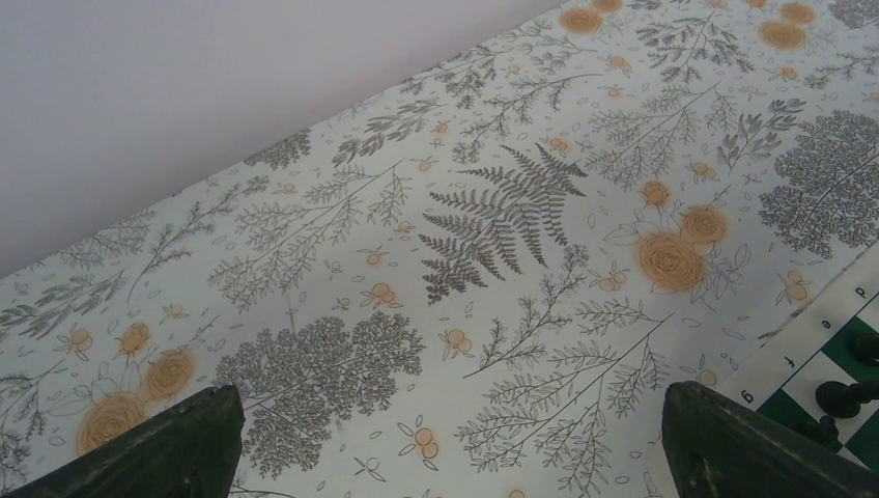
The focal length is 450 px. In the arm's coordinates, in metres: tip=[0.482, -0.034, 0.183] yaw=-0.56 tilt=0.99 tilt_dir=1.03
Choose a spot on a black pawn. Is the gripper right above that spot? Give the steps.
Black pawn: pixel (841, 398)
Spot straight below the gripper: (465, 479)
Gap right in the picture ≈ 0.205 m
Gap up in the picture ≈ 0.036 m
Picture right, in the arm's axes = (cos(yaw), sin(yaw)) = (cos(-0.56), sin(-0.56)) = (0.847, -0.531)
Picture up, in the arm's axes = (-sin(yaw), cos(yaw)) = (0.531, 0.847)
Move = gap right × picture right + gap up × picture up = 0.205 × (0.847, -0.531) + 0.036 × (0.531, 0.847) = (0.193, -0.078) m
New position = tip + move = (0.482, -0.034) + (0.193, -0.078) = (0.675, -0.112) m
Distance to move = √(0.193² + (-0.078)²) = 0.208 m
Lined up (within 0.02 m)? 0.208 ≥ 0.02, so no
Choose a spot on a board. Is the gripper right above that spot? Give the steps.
Board: pixel (806, 357)
Spot straight below the gripper: (465, 479)
Gap right in the picture ≈ 0.204 m
Gap up in the picture ≈ 0.062 m
Picture right, in the arm's axes = (cos(yaw), sin(yaw)) = (cos(-0.56), sin(-0.56)) = (0.847, -0.531)
Picture up, in the arm's axes = (-sin(yaw), cos(yaw)) = (0.531, 0.847)
Move = gap right × picture right + gap up × picture up = 0.204 × (0.847, -0.531) + 0.062 × (0.531, 0.847) = (0.206, -0.056) m
New position = tip + move = (0.482, -0.034) + (0.206, -0.056) = (0.688, -0.090) m
Distance to move = √(0.206² + (-0.056)²) = 0.213 m
Lined up (within 0.02 m)? 0.213 ≥ 0.02, so no
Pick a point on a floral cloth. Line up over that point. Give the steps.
Floral cloth: pixel (522, 246)
Spot straight below the gripper: (465, 479)
Gap right in the picture ≈ 0.045 m
Gap up in the picture ≈ 0.144 m
Picture right, in the arm's axes = (cos(yaw), sin(yaw)) = (cos(-0.56), sin(-0.56)) = (0.847, -0.531)
Picture up, in the arm's axes = (-sin(yaw), cos(yaw)) = (0.531, 0.847)
Move = gap right × picture right + gap up × picture up = 0.045 × (0.847, -0.531) + 0.144 × (0.531, 0.847) = (0.115, 0.098) m
New position = tip + move = (0.482, -0.034) + (0.115, 0.098) = (0.597, 0.064) m
Distance to move = √(0.115² + 0.098²) = 0.151 m
Lined up already (within 0.02 m)? 0.151 ≥ 0.02, so no
